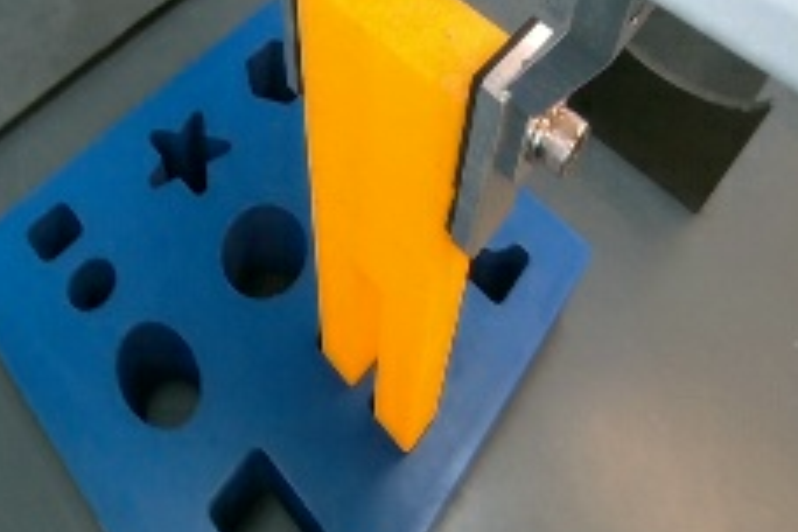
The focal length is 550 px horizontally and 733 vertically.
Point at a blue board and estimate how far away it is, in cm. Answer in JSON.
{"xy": [169, 264], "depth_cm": 26.6}
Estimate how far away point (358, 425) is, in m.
0.236
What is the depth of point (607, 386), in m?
0.303
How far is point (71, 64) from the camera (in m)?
0.380
